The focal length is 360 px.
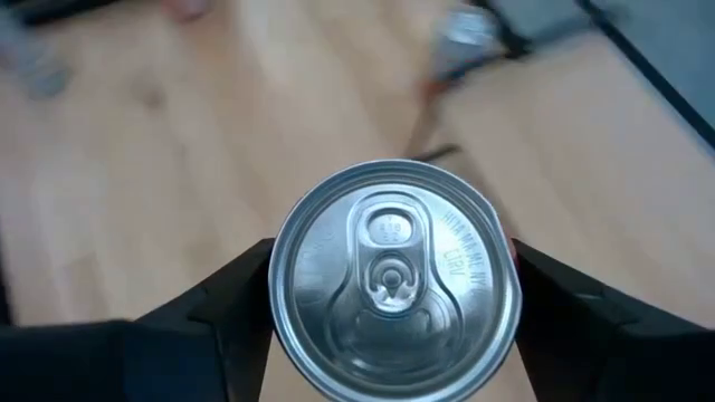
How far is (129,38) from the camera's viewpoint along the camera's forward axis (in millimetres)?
541

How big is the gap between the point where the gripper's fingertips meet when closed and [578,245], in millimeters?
255

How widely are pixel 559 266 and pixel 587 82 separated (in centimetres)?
34.3

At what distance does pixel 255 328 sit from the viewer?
83 mm

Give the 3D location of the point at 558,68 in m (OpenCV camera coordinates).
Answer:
(0.198, -0.132, 0.356)

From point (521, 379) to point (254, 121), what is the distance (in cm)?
45.4

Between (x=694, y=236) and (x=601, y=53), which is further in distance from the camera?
(x=601, y=53)

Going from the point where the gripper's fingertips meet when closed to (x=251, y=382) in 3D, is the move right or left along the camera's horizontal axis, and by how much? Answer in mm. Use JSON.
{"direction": "left", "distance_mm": 35}

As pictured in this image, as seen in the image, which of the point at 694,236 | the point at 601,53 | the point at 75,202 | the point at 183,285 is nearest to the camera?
the point at 694,236

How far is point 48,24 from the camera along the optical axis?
546 mm

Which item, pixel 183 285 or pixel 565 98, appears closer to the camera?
pixel 565 98

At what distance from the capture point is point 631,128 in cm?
33.5

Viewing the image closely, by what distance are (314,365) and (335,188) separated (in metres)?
0.04

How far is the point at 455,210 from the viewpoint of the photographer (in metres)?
0.08

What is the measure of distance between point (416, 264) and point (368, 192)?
0.02 m

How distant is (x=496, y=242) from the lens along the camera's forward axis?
0.08 meters

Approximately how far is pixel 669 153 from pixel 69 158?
679 millimetres

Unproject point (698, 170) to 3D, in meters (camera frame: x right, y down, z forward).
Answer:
(0.305, -0.028, 0.321)

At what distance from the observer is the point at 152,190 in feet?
1.51

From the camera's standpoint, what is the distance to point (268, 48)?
53.8 cm

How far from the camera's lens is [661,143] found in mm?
330

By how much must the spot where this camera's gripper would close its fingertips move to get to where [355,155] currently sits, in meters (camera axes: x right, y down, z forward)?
(-0.013, -0.079, 0.371)

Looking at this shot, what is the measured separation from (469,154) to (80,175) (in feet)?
1.57

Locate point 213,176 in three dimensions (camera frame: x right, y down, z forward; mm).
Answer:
(-185, -32, 467)

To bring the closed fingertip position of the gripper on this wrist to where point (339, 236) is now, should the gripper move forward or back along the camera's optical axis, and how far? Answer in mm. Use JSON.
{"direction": "back", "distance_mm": 29}

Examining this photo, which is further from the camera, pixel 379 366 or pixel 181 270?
pixel 181 270

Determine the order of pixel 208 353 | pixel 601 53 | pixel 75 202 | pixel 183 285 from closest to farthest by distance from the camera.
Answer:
pixel 208 353
pixel 601 53
pixel 183 285
pixel 75 202
